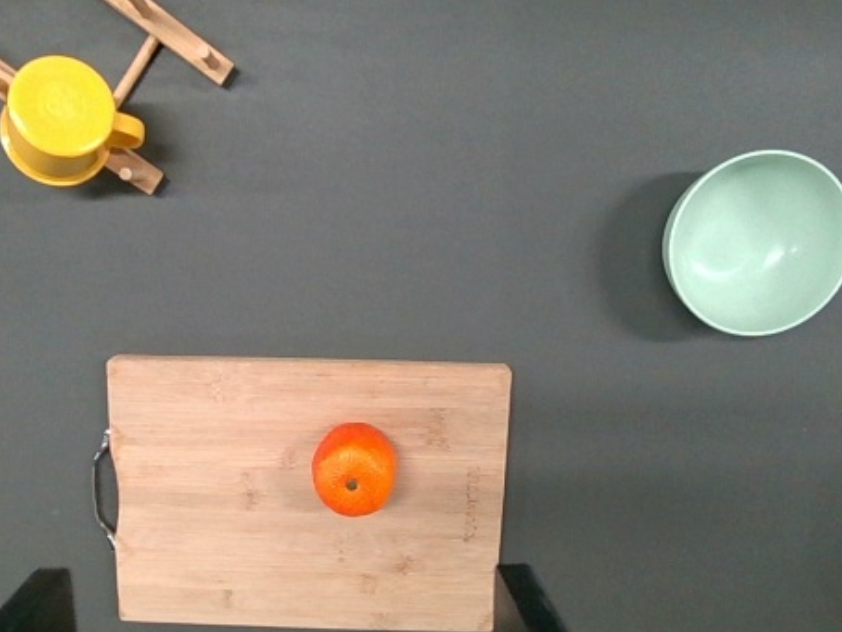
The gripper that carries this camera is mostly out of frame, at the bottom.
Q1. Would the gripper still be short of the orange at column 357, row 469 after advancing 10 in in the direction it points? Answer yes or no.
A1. Yes.

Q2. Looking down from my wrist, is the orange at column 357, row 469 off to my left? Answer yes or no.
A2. No.

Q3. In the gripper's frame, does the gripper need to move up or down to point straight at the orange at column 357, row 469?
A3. Down.

